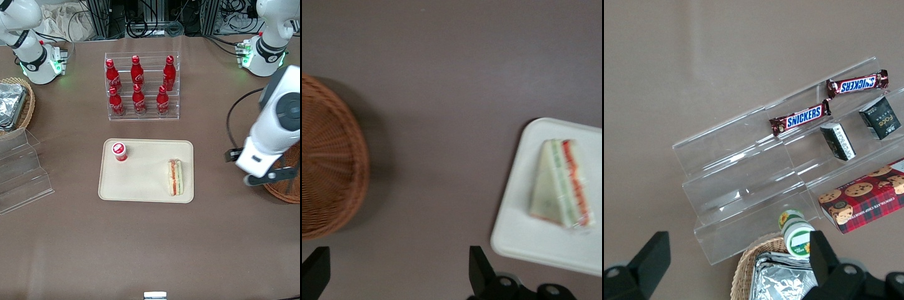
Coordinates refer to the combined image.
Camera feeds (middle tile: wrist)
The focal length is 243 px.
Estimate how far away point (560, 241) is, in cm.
44.6
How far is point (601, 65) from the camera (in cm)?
38.3
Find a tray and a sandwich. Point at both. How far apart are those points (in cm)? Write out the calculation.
Tray: pixel (525, 232), depth ≈ 44.5 cm
Sandwich: pixel (562, 184), depth ≈ 36.9 cm
Gap in the image plane ≈ 10.1 cm
Depth gap = 44.5 - 36.9 = 7.6 cm
Distance = √(gap in the image plane² + depth gap²) = √(10.1² + 7.6²) = 12.6 cm
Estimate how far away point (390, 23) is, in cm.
39.0
